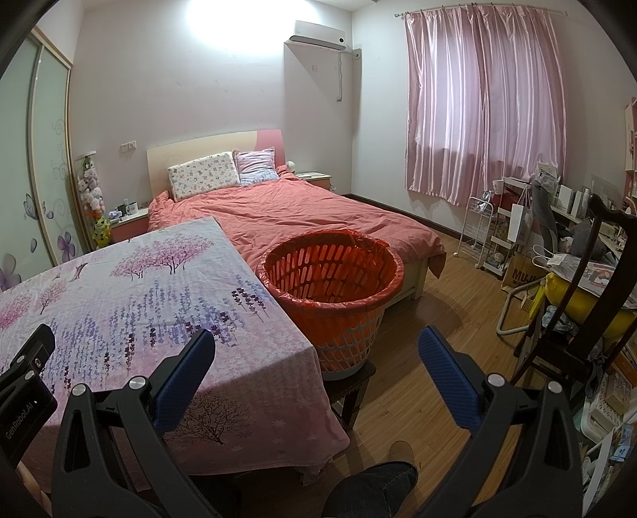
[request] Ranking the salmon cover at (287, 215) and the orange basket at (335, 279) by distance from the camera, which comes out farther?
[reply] Between the orange basket at (335, 279) and the salmon cover at (287, 215), the one that lies farther from the camera is the salmon cover.
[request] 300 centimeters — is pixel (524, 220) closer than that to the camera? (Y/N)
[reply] Y.
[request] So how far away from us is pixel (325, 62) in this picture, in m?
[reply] The depth of pixel (325, 62) is 2.378 meters.
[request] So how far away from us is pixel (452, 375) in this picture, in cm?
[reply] The range from the camera to pixel (452, 375) is 7.3 centimeters.
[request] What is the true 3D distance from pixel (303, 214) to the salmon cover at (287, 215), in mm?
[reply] Pixel (303, 214) and the salmon cover at (287, 215) sit about 99 millimeters from each other.
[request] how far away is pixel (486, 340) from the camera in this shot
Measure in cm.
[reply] Along the camera's viewing axis, pixel (486, 340) is 107.2 centimeters out.
